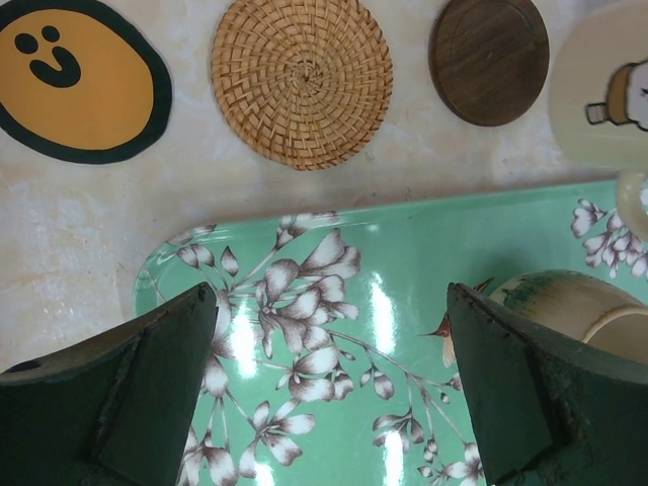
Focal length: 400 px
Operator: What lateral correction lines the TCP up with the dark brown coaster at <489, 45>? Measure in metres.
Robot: 0.102 m right.
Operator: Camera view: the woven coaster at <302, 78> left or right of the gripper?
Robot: Left.
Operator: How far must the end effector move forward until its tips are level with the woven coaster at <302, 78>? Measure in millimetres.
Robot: About 139 mm.
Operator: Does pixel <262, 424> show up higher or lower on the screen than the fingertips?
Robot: Lower.
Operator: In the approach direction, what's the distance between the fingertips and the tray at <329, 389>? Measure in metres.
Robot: About 0.015 m.
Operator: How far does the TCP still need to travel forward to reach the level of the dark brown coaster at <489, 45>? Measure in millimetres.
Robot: About 185 mm.
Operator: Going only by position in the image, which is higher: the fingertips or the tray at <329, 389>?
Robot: The fingertips.
